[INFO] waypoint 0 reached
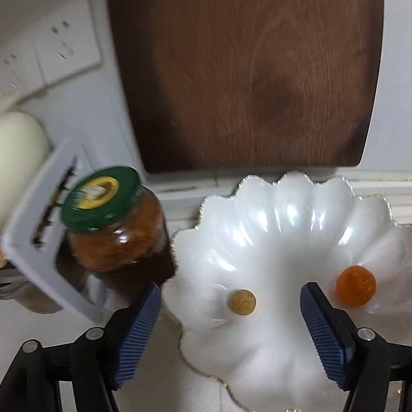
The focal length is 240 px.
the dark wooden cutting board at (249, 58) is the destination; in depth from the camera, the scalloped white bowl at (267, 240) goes closer
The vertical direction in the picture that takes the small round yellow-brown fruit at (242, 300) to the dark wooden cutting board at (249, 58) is up.
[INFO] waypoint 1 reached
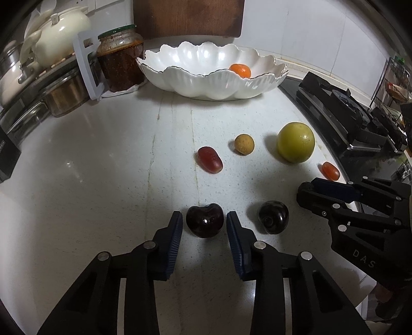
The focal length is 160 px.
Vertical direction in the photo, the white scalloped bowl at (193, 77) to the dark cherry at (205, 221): down.
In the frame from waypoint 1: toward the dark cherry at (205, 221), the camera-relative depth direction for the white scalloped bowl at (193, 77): closer
